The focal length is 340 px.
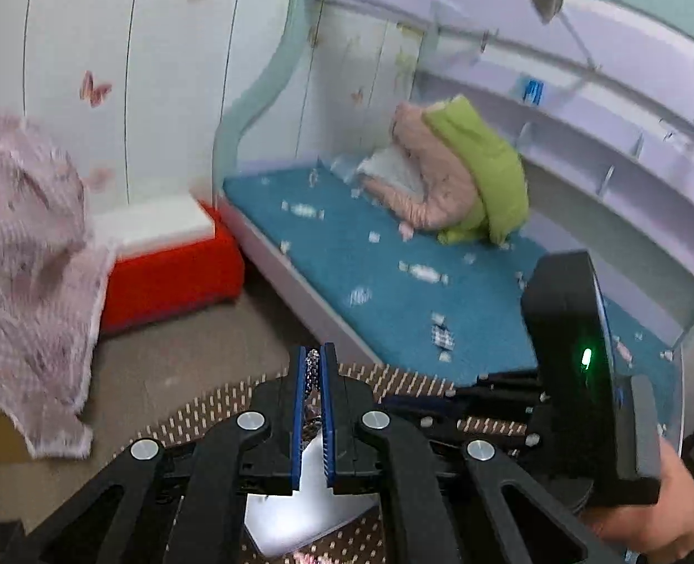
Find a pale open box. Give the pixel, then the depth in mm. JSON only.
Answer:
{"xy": [306, 516], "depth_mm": 193}

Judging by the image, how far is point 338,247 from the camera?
1.12 meters

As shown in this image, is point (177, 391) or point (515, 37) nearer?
point (177, 391)

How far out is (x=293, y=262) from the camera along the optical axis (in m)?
1.03

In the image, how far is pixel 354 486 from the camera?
0.07m

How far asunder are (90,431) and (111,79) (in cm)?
112.9

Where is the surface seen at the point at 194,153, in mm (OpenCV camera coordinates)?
(-610, -521, 1208)

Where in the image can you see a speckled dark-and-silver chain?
[313,374]

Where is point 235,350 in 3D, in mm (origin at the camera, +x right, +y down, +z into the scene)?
(-411, 259, 1204)

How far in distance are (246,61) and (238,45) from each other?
0.271 feet

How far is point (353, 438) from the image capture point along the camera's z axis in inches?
2.96

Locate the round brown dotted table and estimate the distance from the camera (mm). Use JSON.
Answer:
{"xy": [212, 405], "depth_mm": 311}

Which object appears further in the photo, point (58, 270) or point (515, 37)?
point (515, 37)

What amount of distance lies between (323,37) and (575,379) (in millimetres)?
1584

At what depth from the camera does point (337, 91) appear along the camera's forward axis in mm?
1447

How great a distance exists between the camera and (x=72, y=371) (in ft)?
2.08

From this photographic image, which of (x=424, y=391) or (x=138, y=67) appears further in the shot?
(x=138, y=67)

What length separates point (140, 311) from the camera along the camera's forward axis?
3.465 ft

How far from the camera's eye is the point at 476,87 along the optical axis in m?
1.41

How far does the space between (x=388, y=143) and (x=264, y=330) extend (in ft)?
4.19
